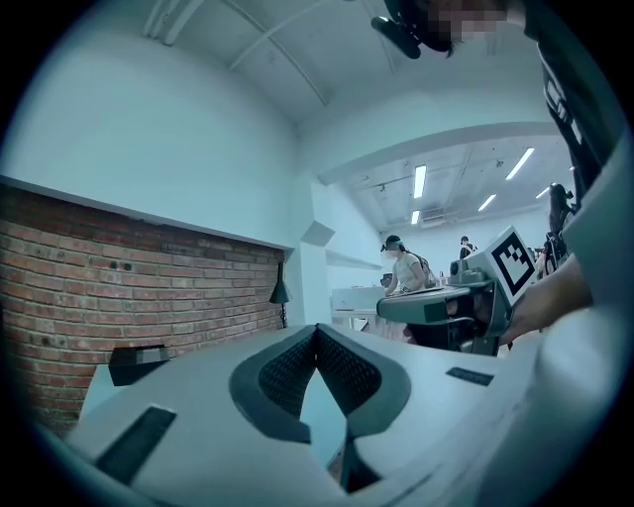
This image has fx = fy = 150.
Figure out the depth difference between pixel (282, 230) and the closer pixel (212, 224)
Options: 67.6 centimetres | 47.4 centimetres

47.4 centimetres

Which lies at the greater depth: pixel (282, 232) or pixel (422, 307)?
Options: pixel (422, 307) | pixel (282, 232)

pixel (282, 232)

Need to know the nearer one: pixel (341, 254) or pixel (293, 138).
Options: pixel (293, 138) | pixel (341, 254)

pixel (293, 138)

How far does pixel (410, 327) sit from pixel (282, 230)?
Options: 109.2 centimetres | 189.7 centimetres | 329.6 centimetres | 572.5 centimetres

109.2 centimetres

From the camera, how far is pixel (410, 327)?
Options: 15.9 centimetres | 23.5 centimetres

15.9 centimetres

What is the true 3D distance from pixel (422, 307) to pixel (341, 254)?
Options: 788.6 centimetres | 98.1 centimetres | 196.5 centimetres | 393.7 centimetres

196.5 centimetres

